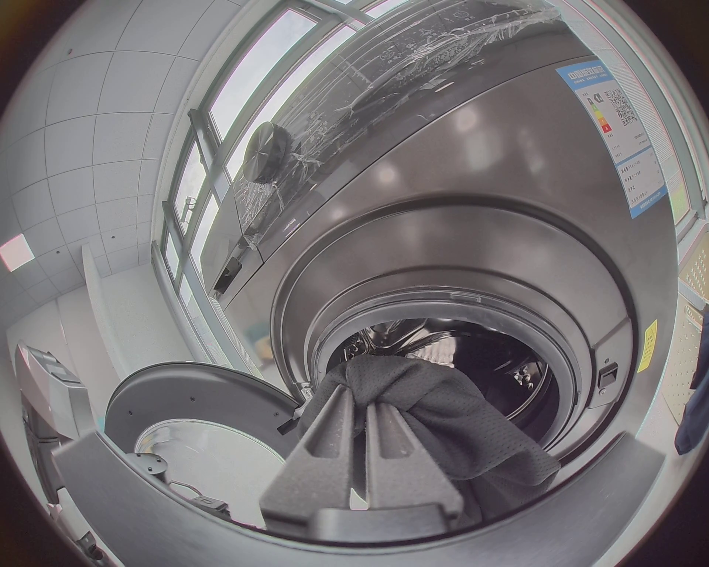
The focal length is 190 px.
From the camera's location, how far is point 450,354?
459mm

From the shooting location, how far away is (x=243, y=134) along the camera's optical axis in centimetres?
110.3

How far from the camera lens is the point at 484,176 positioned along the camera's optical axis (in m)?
0.095

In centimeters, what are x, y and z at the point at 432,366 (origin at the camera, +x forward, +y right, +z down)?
(7.9, 3.5, 3.8)

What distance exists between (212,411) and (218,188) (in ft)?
5.467

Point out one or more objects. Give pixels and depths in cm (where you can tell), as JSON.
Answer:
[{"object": "garment", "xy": [451, 421]}, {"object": "drum", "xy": [472, 355], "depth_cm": 42.7}]

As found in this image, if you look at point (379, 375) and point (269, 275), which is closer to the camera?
point (379, 375)

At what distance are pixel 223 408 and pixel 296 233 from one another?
0.893ft

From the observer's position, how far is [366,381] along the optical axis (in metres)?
0.076

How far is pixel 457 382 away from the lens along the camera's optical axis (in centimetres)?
7.6

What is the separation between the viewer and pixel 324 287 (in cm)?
19.1

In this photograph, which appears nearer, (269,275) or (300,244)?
(300,244)

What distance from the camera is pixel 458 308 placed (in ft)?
0.433

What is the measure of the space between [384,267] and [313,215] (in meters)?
0.075

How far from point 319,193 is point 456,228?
108 mm

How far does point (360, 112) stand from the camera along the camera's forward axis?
0.344ft

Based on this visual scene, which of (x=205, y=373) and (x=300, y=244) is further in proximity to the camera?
(x=205, y=373)

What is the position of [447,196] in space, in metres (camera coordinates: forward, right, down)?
(0.110, 0.060, -0.056)
